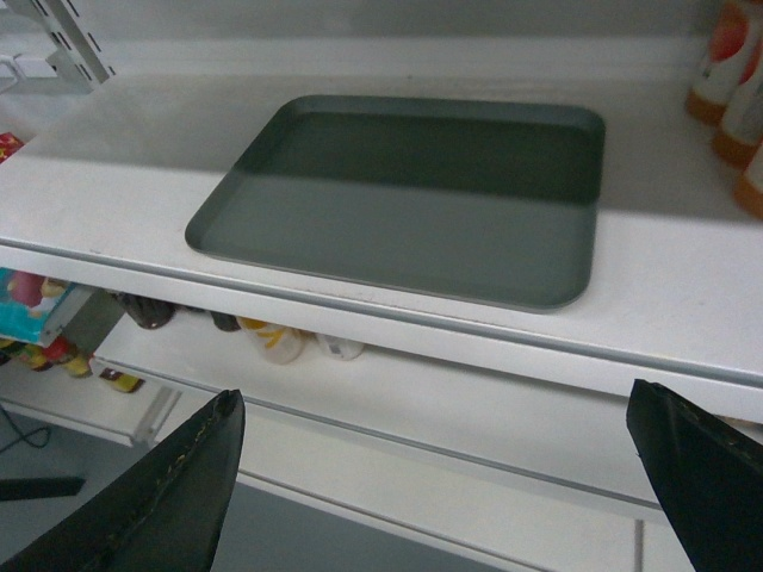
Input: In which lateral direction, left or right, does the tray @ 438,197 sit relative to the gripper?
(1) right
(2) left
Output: 1
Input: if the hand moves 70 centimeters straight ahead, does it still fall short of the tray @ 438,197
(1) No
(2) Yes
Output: 1
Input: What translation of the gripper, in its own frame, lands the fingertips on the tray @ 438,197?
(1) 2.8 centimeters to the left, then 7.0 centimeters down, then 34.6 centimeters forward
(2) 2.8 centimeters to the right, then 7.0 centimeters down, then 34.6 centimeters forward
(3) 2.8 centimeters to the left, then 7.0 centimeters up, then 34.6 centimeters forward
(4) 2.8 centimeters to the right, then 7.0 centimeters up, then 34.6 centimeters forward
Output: 2
